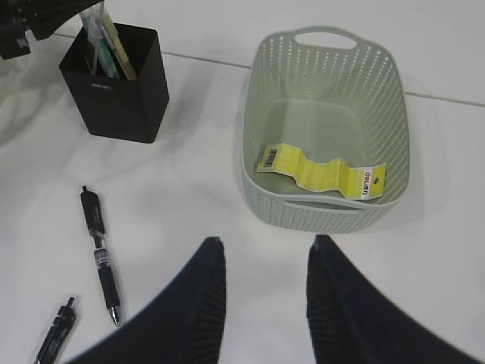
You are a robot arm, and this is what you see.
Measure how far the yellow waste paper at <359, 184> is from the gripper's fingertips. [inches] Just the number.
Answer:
13.1
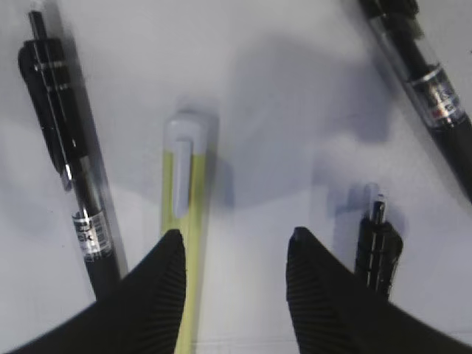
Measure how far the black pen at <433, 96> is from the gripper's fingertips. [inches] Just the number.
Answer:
3.1
